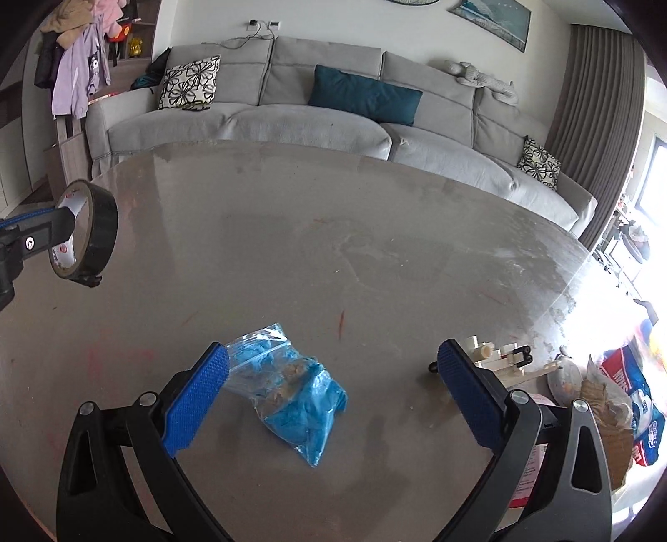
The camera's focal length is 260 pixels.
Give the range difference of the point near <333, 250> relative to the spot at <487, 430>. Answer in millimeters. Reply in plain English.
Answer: About 183 mm.
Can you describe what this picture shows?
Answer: A gripper with two blue-padded jaws is over a shiny grey surface holding a blue plastic packet and some clutter, with a roll of black tape at the left and a long grey sofa with cushions in the background.
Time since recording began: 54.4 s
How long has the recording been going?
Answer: 54.4 s
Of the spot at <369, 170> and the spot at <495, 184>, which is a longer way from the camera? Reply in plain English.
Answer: Farther: the spot at <495, 184>
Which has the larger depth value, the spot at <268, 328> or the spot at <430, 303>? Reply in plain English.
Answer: The farther one is the spot at <430, 303>.
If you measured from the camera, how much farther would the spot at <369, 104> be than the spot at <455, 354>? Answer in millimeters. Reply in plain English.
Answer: Around 1149 mm deeper.
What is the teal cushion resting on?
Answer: The teal cushion is resting on the grey sofa.
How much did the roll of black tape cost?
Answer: I can't tell the tape's price from the photo.
